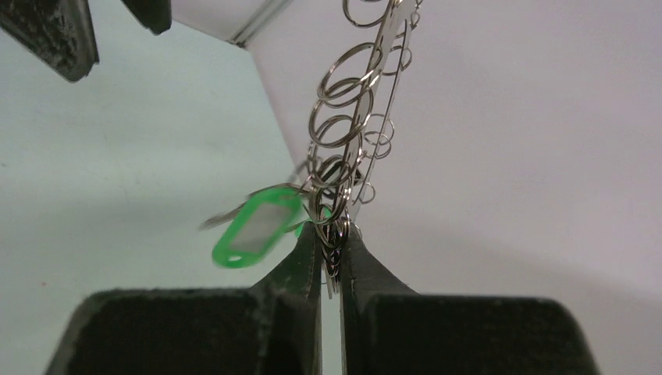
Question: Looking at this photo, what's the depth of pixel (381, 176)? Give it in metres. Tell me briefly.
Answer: It's 0.684m away.

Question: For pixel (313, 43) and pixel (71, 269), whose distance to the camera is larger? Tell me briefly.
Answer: Pixel (313, 43) sits farther back.

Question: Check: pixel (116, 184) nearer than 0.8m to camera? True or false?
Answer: true

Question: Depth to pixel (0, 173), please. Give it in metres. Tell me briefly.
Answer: That's 0.353m.

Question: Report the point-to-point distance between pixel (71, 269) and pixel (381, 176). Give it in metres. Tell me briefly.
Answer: roughly 0.513m

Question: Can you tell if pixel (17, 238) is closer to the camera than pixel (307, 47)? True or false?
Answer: true

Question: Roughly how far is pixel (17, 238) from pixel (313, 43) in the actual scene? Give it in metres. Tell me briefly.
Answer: Roughly 0.633m in a straight line.

